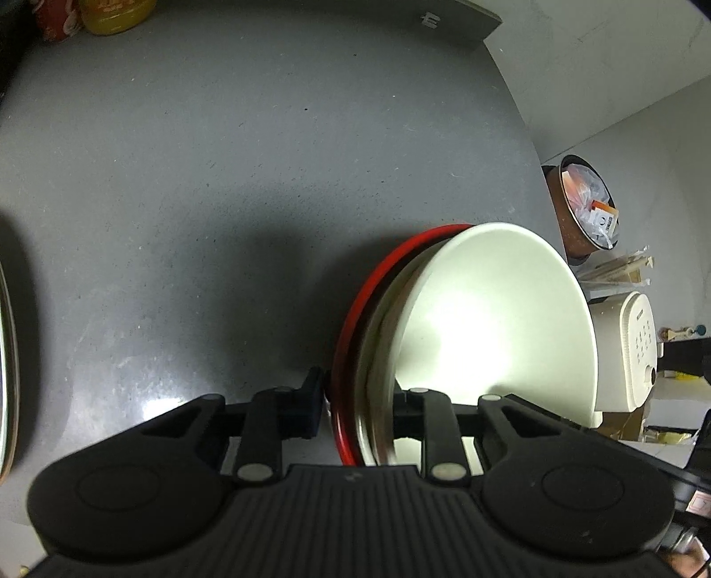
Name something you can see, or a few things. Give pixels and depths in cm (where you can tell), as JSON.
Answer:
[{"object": "red plate", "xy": [351, 329], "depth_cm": 14.8}, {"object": "white bowl", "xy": [497, 311], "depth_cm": 18.9}, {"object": "cream plate", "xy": [377, 356]}]

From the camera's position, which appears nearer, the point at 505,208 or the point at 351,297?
the point at 351,297

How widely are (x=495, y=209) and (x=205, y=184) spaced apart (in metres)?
0.24

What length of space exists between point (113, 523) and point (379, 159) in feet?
0.83

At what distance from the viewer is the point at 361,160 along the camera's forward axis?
0.23 m

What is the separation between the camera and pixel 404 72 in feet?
0.87

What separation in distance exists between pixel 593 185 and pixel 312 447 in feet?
2.41

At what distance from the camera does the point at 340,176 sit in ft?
0.73

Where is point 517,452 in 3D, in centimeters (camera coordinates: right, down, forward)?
(3.6, 3.5, 6.1)

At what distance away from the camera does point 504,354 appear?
0.641ft

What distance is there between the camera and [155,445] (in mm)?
61

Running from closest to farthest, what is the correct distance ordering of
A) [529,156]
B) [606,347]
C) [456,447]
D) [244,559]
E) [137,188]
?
[244,559], [456,447], [137,188], [529,156], [606,347]

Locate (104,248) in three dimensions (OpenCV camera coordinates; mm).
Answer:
(-153, -28, 160)

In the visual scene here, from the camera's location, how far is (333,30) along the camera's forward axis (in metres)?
0.25

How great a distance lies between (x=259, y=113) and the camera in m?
0.21

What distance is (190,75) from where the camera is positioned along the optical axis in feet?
0.63

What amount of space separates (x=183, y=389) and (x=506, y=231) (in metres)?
0.19

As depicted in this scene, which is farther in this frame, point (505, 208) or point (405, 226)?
point (505, 208)
